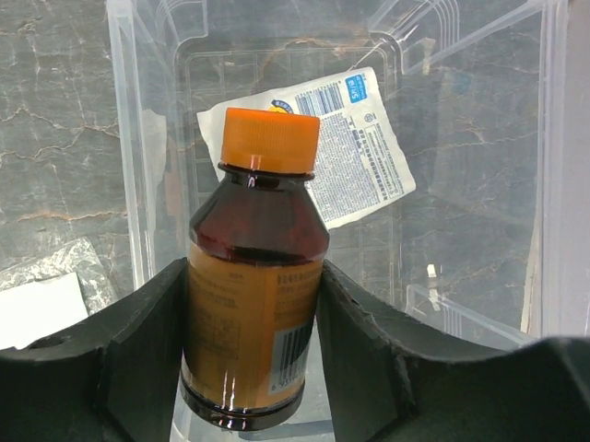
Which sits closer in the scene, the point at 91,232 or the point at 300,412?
the point at 91,232

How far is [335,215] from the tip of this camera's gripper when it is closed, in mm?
112

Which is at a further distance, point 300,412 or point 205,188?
point 300,412

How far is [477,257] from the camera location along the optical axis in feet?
0.976

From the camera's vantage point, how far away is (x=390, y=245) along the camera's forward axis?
284mm

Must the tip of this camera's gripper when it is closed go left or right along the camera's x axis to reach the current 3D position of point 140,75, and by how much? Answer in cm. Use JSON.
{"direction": "left", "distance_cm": 3.8}

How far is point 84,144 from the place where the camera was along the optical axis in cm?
24.1

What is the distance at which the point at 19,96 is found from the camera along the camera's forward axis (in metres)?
0.231

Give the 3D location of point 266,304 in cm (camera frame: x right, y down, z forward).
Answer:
(-0.8, 2.5, 11.7)

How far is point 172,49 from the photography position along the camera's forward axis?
244 millimetres

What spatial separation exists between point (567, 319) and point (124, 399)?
1.111 ft

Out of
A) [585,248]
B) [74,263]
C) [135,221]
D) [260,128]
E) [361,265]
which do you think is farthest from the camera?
[585,248]

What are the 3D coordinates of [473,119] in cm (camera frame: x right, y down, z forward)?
(12.2, -7.0, 28.8)

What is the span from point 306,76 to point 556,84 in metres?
0.197

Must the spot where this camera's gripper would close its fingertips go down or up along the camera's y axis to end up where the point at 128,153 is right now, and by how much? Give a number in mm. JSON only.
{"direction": "up", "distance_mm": 41}

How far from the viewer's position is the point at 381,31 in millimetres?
261

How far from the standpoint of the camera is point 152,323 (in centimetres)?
9.3

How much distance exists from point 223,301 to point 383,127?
0.570ft

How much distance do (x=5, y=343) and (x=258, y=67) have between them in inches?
9.64

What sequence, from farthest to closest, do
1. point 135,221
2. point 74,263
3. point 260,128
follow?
point 74,263 > point 135,221 > point 260,128

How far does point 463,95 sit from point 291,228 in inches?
8.70

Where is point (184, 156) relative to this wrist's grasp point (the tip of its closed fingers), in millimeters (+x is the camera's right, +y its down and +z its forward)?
(-55, -59, 105)

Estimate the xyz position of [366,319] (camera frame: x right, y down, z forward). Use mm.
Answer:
(15, 22, 89)

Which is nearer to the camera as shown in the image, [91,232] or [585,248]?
[91,232]

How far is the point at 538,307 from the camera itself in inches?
12.23

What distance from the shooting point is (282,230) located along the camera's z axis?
116 mm

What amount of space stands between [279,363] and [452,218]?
0.677ft
